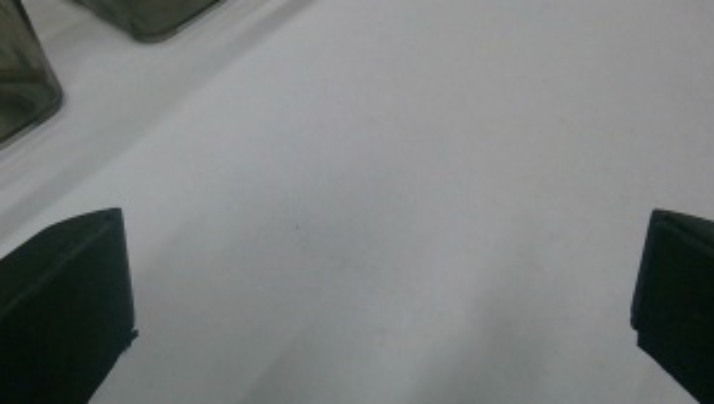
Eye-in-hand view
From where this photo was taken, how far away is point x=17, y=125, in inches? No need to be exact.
7
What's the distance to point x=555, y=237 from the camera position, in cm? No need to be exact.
16
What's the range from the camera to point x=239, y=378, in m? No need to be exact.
0.13
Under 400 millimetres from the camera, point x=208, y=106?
Yes
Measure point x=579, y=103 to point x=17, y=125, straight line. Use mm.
199
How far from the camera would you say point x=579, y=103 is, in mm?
198
